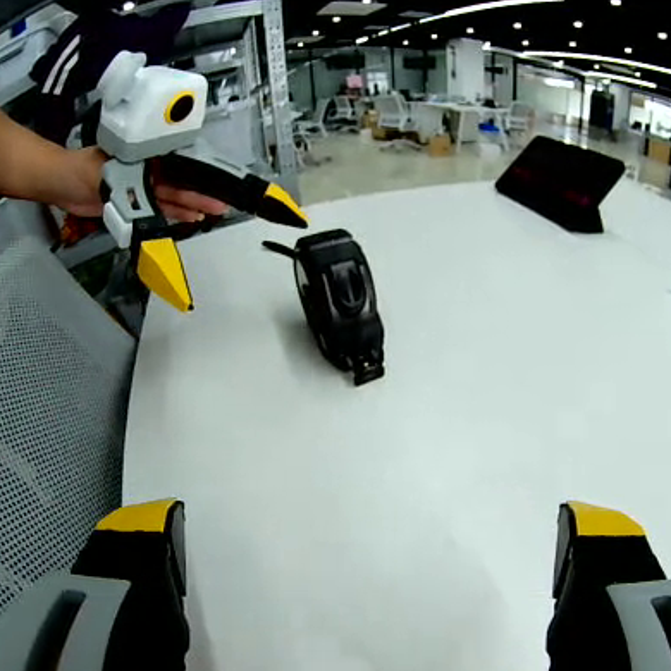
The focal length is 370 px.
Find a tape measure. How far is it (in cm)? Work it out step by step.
Position in the image: (343, 303)
Endpoints: (307, 237), (382, 376)
Apparent size = sqrt((382 - 307)**2 + (376 - 237)**2) = 158 px
True size ~ 11.3 cm
Depth = focal length * true size / apparent size = 370 * 11.3 / 158 = 26.5 cm
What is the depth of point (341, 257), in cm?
24.4
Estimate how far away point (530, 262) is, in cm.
37.9
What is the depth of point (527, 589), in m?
0.131
